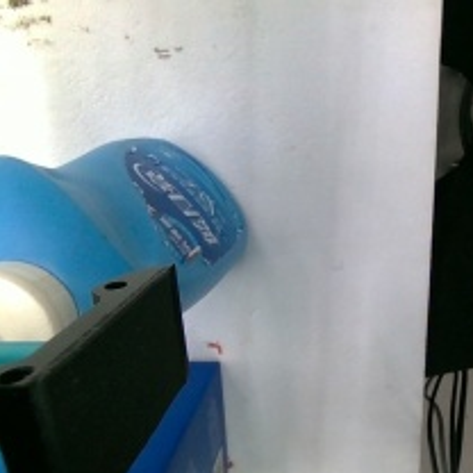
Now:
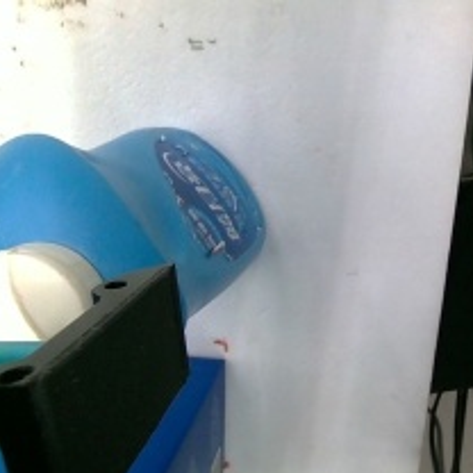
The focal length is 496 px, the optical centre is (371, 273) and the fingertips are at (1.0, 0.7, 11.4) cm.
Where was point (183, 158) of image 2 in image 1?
[155, 167]
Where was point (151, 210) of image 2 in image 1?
[119, 222]
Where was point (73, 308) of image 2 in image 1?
[41, 322]
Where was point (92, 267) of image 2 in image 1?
[58, 281]
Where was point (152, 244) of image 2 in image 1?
[120, 255]
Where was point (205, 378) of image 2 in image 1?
[201, 381]
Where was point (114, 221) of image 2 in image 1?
[80, 236]
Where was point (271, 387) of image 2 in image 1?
[268, 386]
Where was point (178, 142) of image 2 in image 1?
[150, 151]
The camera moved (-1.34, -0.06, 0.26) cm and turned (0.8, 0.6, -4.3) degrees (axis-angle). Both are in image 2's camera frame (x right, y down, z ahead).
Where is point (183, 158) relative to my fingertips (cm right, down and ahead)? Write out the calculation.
In image 1: (155, 167)
Lens distortion: small
Corrected for the turn = (155, 167) rotated by (-0.8, -0.6, 4.3) degrees = (158, 158)
Shift in x = 158 - 183 = -25 px
Pixels from centre = 158 - 371 = -213 px
Depth = (focal length * move right - pixels from centre * move ahead) / shift = (496 * (-1.34) - (-213) * 0.26) / (-25) = (-664.64 - (-55.38)) / (-25) = -609.26 / (-25) = 24.4 cm
Right of the camera = (x - centre x) * depth / focal length = (183 - 371) * 24.4 / 496 = -9.2 cm
Down from the camera = (y - centre y) * depth / focal length = (158 - 273) * 24.4 / 496 = -5.7 cm
From the fingertips = (right, down, depth) - fingertips = (-9.2, -5.7, 24.4) - (1.0, 0.7, 11.4) = (-10.2, -6.4, 13.0) cm
Is that point where the fingertips would close? no
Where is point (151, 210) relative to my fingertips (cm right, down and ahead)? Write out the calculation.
In image 1: (119, 222)
Lens distortion: small
Corrected for the turn = (119, 222) rotated by (-0.8, -0.6, 4.3) degrees = (117, 210)
Shift in x = 117 - 151 = -34 px
Pixels from centre = 117 - 371 = -254 px
Depth = (focal length * move right - pixels from centre * move ahead) / shift = (496 * (-1.34) - (-254) * 0.26) / (-34) = (-664.64 - (-66.04)) / (-34) = -598.6 / (-34) = 17.6 cm
Right of the camera = (x - centre x) * depth / focal length = (151 - 371) * 17.6 / 496 = -7.8 cm
Down from the camera = (y - centre y) * depth / focal length = (210 - 273) * 17.6 / 496 = -2.2 cm
From the fingertips = (right, down, depth) - fingertips = (-7.8, -2.2, 17.6) - (1.0, 0.7, 11.4) = (-8.8, -2.9, 6.2) cm
Is that point where the fingertips would close? no
